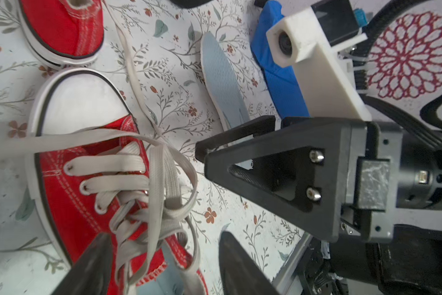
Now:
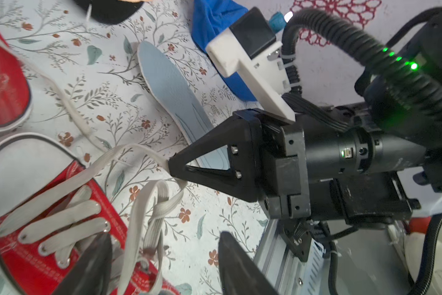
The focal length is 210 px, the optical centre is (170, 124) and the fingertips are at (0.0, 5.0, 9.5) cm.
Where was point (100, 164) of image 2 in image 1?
[145, 131]
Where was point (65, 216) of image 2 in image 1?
[114, 161]
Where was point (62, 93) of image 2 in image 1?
[129, 51]
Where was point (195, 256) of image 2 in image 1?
[212, 262]
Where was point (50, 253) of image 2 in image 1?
[91, 193]
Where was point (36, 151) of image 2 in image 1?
[101, 90]
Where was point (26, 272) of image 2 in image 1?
[61, 205]
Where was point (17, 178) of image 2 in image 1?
[78, 108]
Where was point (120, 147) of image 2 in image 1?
[165, 124]
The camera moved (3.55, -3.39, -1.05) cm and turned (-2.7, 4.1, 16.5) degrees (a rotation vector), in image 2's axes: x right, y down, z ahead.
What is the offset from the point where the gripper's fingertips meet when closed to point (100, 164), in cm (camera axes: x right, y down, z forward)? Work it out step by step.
Same point in image 1: (145, 131)
Lens distortion: small
Without the rotation = (145, 131) rotated by (2.7, -4.1, -16.5) degrees = (131, 130)
Shift in y = 130 - 164 = -34 px
Pixels from centre = 130 - 124 = 6 px
Depth = (focal length * move down - pixels from centre * move ahead) / shift = (210 * (-3.39) - 6 * (-1.05)) / (-34) = (-711.9 - (-6.3)) / (-34) = -705.6 / (-34) = 20.8 cm
Right of the camera ~ -6.8 cm
Down from the camera ~ 3.7 cm
Offset = (right, down, depth) - fingertips = (-6.8, 3.7, 20.8) - (0.0, 5.0, 9.5) = (-6.8, -1.3, 11.3) cm
Would closing now pinch that exact spot? no
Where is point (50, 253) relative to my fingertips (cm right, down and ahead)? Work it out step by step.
Same point in image 1: (91, 193)
Lens distortion: small
Without the rotation = (91, 193) rotated by (2.7, -4.1, -16.5) degrees = (97, 206)
Shift in x = 97 - 50 = 47 px
Pixels from centre = 97 - 170 = -73 px
Depth = (focal length * move right - pixels from centre * move ahead) / shift = (210 * 3.55 - (-73) * (-1.05)) / 47 = (745.5 - 76.65) / 47 = 668.85 / 47 = 14.2 cm
Right of the camera ~ -8.0 cm
Down from the camera ~ 8.2 cm
Offset = (right, down, depth) - fingertips = (-8.0, 8.2, 14.2) - (0.0, 5.0, 9.5) = (-8.0, 3.2, 4.7) cm
Would closing now pinch that exact spot? no
